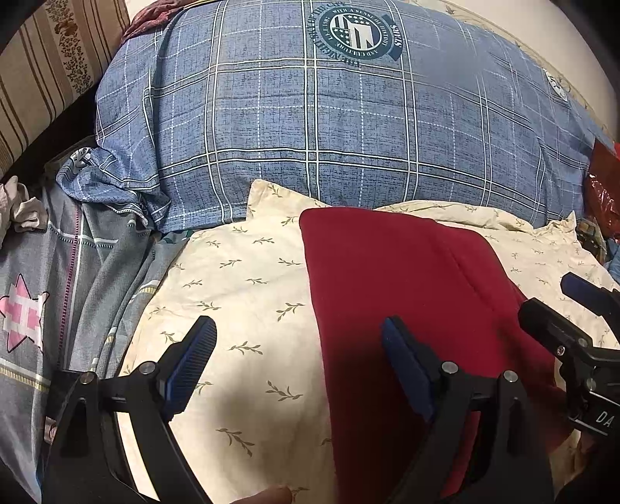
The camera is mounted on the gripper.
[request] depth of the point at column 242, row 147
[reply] 328mm
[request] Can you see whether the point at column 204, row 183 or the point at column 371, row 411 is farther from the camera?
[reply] The point at column 204, row 183
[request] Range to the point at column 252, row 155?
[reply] 332mm
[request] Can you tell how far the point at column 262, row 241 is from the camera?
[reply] 300mm
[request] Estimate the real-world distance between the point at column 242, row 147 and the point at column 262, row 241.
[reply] 153mm
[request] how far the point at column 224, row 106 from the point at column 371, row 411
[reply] 404mm
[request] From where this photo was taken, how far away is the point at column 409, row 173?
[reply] 325mm
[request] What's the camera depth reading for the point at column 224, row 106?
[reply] 308mm
